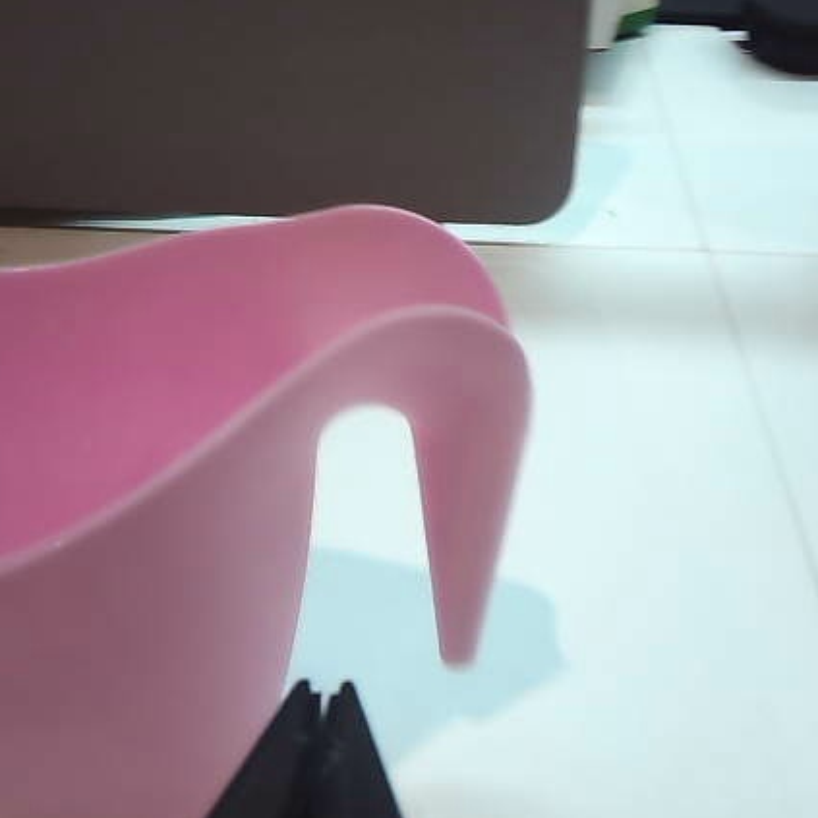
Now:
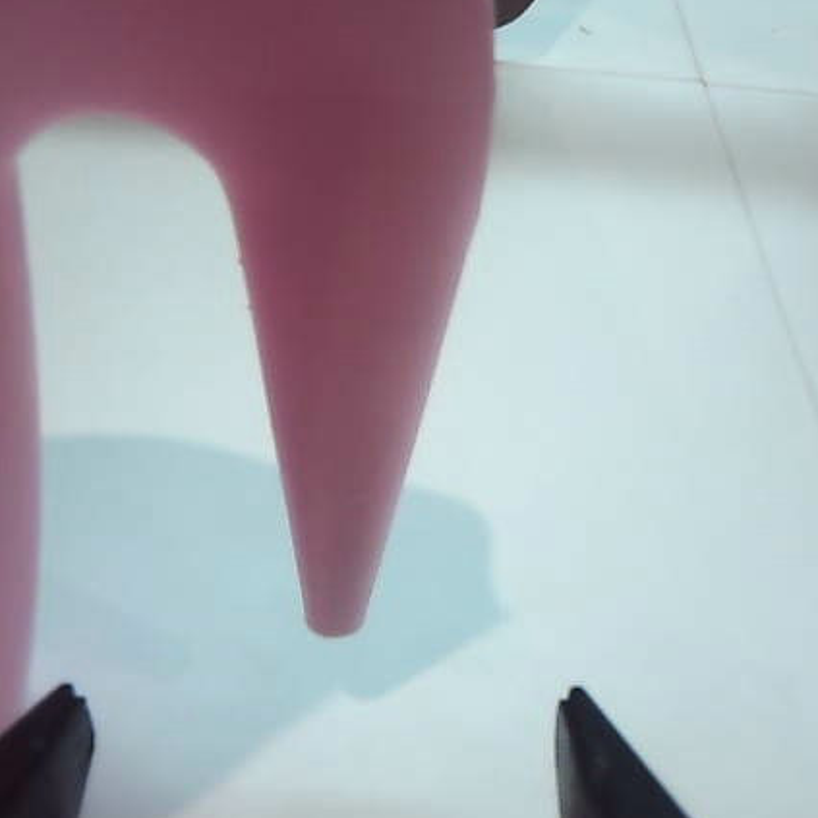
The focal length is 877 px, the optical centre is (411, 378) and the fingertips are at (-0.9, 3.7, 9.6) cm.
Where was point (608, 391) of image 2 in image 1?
[637, 503]
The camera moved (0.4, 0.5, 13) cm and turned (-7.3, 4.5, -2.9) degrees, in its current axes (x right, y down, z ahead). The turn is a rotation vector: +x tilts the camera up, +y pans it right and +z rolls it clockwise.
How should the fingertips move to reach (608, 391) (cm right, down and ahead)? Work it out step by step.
Match in image 1: (637, 503)
Lens distortion: small
Without the rotation = (637, 503) rotated by (7.3, -4.5, 2.9) degrees = (559, 399)
Disparity in x = 559 - 608 = -49 px
Pixels from centre = 559 - 411 = 148 px
Depth = (focal length × move right - pixels from centre × move ahead) / disparity = (877 × 0.4 - 148 × 13) / (-49) = (350.8 - 1924) / (-49) = -1573.2 / (-49) = 32.1 cm
Right of the camera = (x - centre x) × depth / focal length = (608 - 411) × 32.1 / 877 = 7.2 cm
Down from the camera = (y - centre y) × depth / focal length = (391 - 378) × 32.1 / 877 = 0.5 cm
Offset = (right, down, depth) - fingertips = (7.2, 0.5, 32.1) - (-0.9, 3.7, 9.6) = (8.1, -3.2, 22.5) cm
Is that point where the fingertips would close? no
